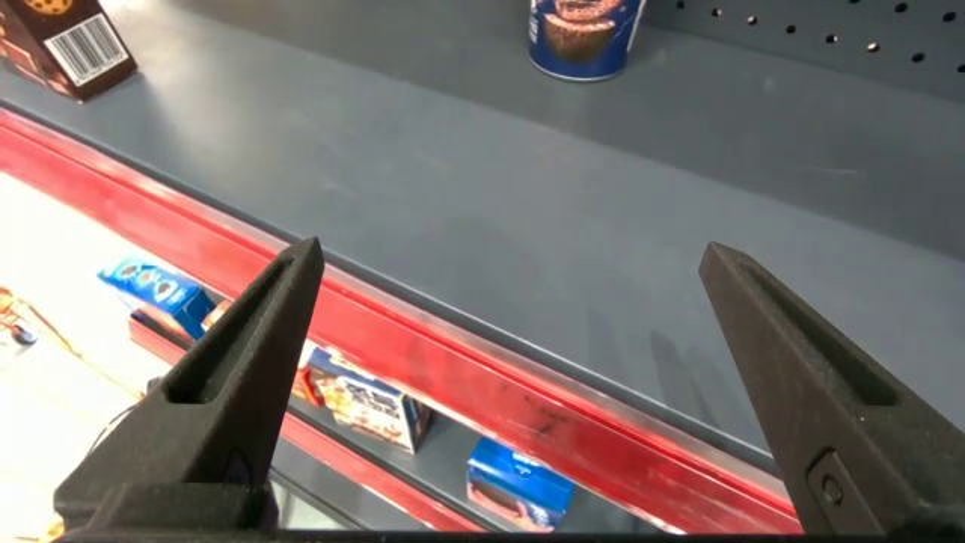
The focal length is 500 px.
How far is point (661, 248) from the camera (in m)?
0.26
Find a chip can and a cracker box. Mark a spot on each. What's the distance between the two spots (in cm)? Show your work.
Chip can: at (581, 29), depth ≈ 30.3 cm
Cracker box: at (517, 487), depth ≈ 44.4 cm
Offset in the image plane ≈ 34.5 cm
Depth offset = 44.4 - 30.3 = 14.1 cm
Total distance = sqrt(offset in the image plane^2 + depth offset^2) = sqrt(34.5^2 + 14.1^2) = 37.3 cm
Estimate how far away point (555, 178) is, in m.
0.28
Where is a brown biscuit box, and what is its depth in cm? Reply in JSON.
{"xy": [62, 46], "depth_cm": 28.0}
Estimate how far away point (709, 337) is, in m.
0.23
